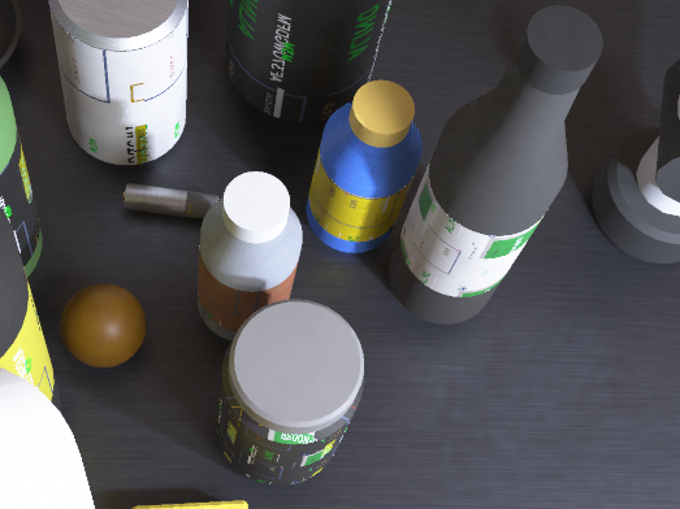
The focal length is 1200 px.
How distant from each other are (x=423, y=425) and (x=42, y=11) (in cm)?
32.8

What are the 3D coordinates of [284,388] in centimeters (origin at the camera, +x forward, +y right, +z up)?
(51.9, -2.4, -5.8)

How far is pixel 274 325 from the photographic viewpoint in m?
0.531

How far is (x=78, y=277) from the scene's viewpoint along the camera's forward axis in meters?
0.639

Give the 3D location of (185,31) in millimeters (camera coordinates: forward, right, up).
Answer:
(593, -76, 110)

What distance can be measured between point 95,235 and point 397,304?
0.168 meters

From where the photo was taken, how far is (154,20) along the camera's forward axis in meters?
0.567

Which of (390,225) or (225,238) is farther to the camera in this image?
(390,225)

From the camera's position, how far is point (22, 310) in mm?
463

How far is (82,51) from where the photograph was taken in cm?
56.9

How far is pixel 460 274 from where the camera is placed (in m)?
0.594

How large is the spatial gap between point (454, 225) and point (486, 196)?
3.4 cm

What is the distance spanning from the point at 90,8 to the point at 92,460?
0.222 meters

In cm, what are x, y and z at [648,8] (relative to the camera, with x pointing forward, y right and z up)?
(76.3, 19.6, 15.7)

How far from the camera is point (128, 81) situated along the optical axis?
1.927 feet

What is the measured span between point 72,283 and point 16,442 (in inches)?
12.06

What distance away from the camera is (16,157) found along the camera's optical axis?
21.39 inches

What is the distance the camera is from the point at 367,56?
2.148ft

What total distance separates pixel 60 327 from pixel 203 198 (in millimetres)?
108
